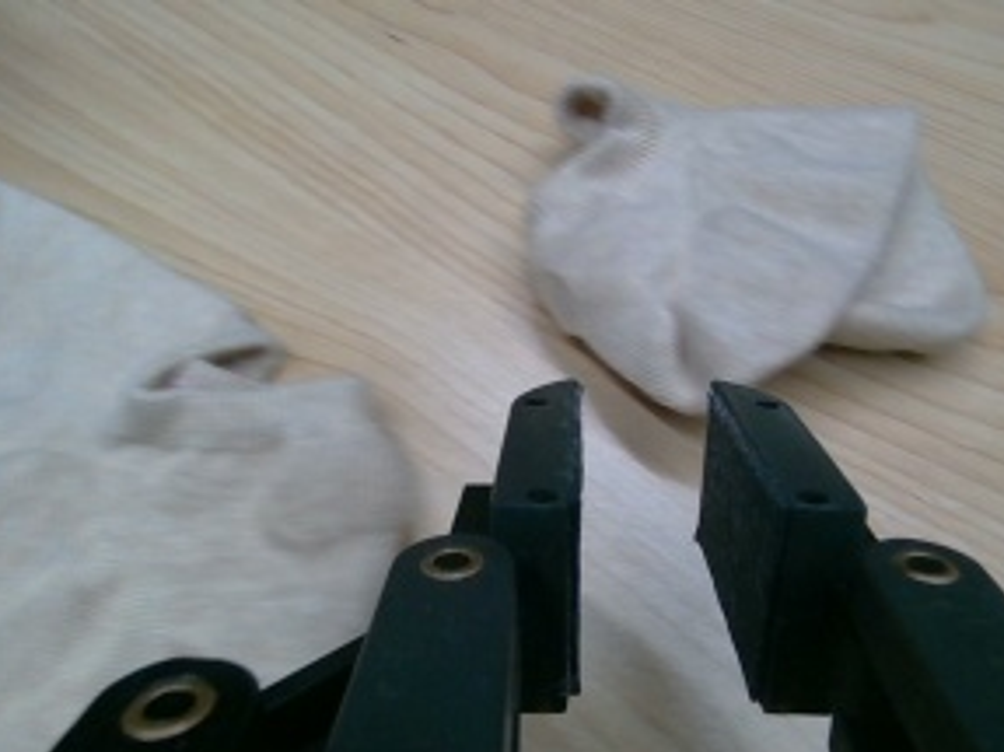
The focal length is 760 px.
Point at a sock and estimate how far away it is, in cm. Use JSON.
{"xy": [743, 236], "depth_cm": 14.7}
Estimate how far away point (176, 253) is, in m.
0.17
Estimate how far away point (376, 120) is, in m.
0.20
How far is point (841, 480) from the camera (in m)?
0.08
